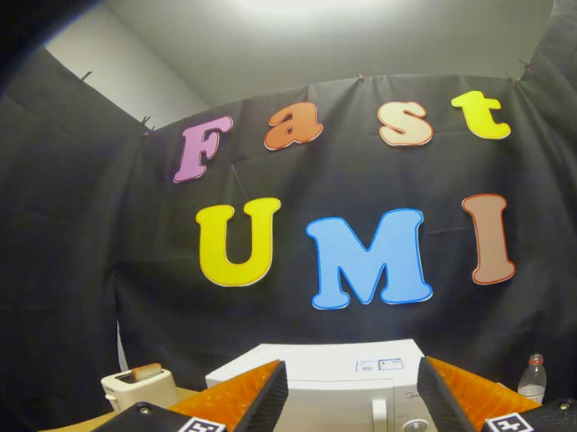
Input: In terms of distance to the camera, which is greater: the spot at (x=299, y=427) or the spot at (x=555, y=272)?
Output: spot at (x=555, y=272)
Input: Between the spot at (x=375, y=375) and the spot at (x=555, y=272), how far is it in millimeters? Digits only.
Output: 635
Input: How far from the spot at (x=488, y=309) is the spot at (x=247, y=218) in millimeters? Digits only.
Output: 801
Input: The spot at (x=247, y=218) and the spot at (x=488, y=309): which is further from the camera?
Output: spot at (x=247, y=218)
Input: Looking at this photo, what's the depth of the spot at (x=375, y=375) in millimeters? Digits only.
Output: 342
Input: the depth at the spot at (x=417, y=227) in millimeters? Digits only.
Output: 697
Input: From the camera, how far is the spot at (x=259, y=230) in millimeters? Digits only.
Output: 862
